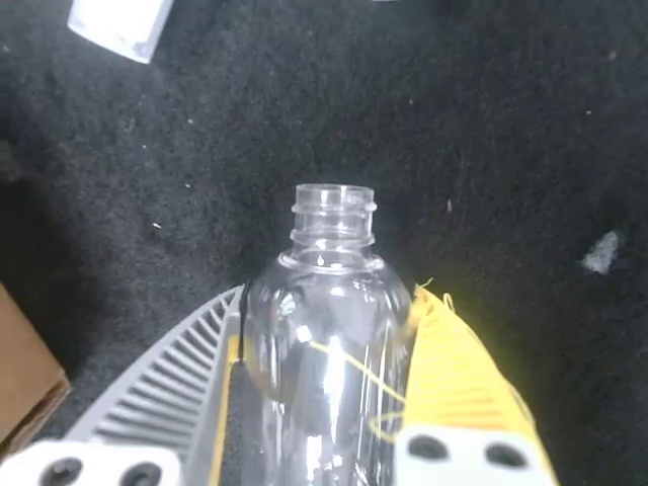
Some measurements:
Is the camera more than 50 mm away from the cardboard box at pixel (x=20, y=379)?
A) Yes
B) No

A) Yes

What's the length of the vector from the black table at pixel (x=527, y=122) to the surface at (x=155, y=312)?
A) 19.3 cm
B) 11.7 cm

B) 11.7 cm

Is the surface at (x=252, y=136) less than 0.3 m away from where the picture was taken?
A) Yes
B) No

A) Yes

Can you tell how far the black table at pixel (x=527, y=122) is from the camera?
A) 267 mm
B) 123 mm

B) 123 mm

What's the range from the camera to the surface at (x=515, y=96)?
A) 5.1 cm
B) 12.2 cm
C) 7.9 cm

B) 12.2 cm

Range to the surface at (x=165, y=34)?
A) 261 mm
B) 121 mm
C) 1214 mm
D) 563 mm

B) 121 mm

